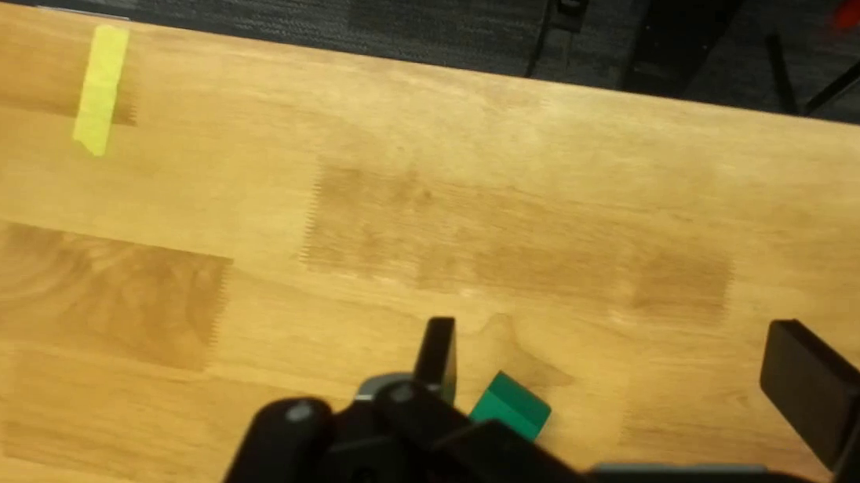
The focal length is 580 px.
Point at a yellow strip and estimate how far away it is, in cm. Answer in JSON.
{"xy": [108, 47], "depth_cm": 39.4}
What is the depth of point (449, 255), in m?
0.371
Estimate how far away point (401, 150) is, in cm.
37.8
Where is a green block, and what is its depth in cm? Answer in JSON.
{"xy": [509, 404], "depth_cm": 32.6}
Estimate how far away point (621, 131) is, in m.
0.370
